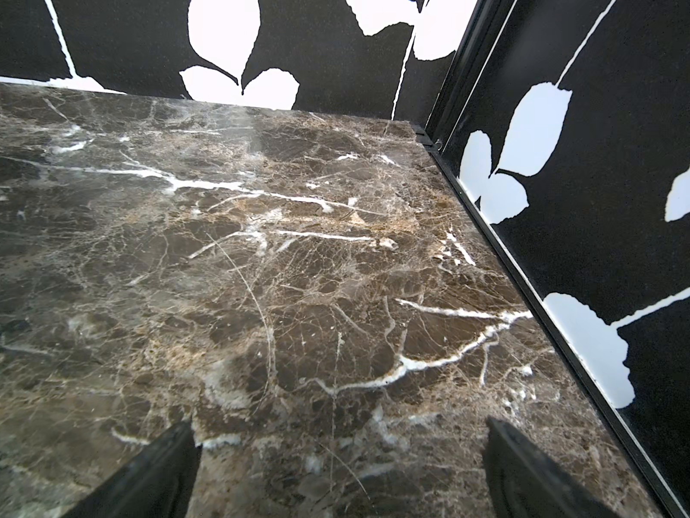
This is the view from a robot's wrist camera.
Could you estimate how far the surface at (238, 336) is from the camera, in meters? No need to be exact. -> 0.18 m, roughly.
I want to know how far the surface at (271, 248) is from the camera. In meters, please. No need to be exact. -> 0.23 m, roughly.
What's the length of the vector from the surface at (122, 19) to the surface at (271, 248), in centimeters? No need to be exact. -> Approximately 29 cm.
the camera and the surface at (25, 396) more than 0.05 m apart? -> yes
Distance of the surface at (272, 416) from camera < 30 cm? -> yes
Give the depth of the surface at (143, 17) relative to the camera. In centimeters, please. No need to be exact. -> That's 30 cm.
